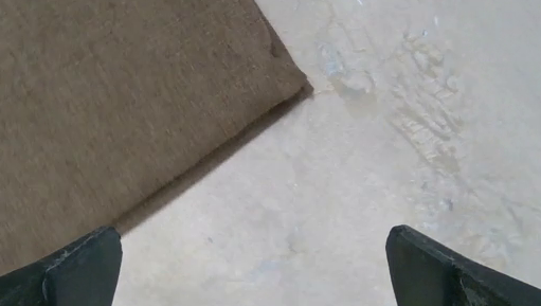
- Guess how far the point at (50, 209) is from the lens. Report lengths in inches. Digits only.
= 9.1
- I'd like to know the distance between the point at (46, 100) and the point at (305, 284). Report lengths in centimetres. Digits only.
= 17.9
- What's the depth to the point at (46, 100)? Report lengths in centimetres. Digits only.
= 23.9
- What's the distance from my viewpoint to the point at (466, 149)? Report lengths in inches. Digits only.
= 12.3
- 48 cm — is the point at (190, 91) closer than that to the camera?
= Yes.
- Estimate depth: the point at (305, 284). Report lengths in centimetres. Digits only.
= 27.6
